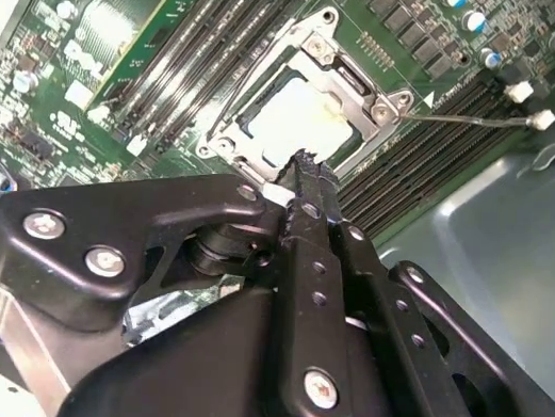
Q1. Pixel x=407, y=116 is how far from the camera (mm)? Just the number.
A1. 215

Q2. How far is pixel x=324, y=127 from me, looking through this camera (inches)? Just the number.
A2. 8.5

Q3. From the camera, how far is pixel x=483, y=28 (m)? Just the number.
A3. 0.195

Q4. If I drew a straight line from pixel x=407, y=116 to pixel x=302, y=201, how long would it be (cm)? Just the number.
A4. 11.6

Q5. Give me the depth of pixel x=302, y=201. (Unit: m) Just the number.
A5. 0.126

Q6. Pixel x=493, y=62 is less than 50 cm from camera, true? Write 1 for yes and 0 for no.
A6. 1

